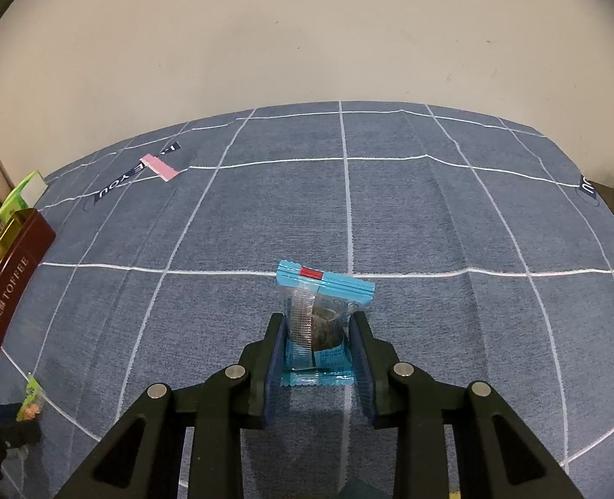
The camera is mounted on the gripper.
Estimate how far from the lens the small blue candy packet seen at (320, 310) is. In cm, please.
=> 11
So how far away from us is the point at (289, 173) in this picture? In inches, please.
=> 9
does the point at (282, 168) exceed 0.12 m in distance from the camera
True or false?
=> true
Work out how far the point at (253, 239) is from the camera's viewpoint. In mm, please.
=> 175
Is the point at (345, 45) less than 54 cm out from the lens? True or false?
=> true
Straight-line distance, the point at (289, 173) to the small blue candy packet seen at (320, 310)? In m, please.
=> 0.15
